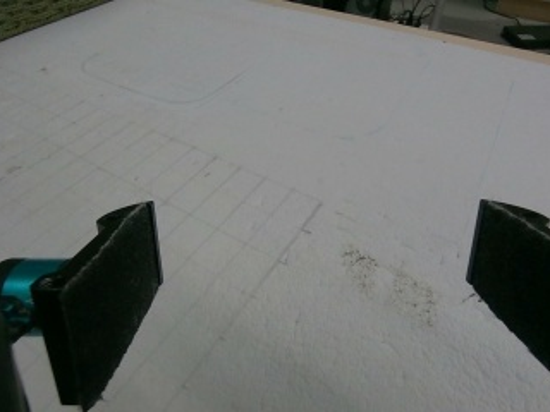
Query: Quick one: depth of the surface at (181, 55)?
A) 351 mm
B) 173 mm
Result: A)
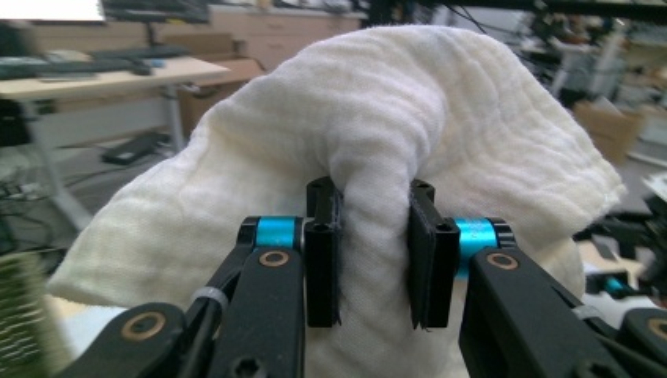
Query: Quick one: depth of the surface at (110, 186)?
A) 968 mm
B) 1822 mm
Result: B)
